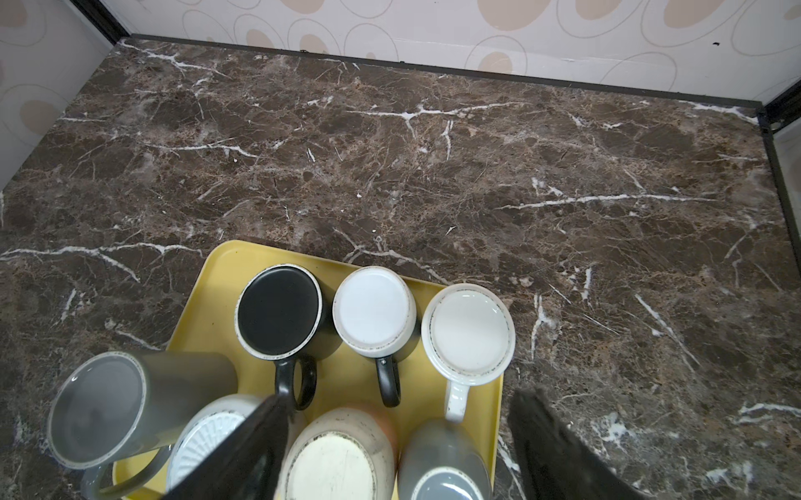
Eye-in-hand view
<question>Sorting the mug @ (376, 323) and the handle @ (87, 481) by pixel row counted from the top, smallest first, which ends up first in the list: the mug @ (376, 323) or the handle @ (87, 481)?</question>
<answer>the mug</answer>
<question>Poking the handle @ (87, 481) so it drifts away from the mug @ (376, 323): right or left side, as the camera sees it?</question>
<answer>right</answer>
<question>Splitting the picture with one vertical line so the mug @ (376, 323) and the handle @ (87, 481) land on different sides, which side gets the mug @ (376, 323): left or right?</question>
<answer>right</answer>
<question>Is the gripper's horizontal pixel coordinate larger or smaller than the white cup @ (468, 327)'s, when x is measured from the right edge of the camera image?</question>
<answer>larger</answer>
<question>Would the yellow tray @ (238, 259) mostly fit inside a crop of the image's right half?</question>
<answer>no</answer>
